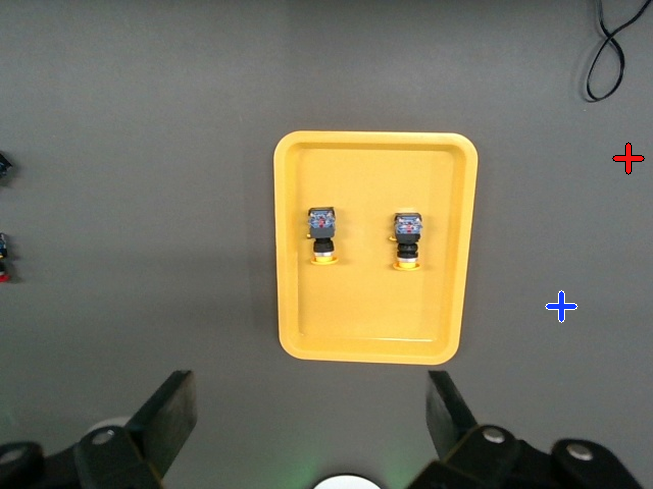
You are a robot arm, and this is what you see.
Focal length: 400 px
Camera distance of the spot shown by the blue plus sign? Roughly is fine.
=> ~58 cm
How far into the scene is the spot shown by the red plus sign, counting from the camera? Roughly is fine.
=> ~52 cm
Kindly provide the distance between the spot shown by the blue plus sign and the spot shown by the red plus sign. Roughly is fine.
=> ~22 cm
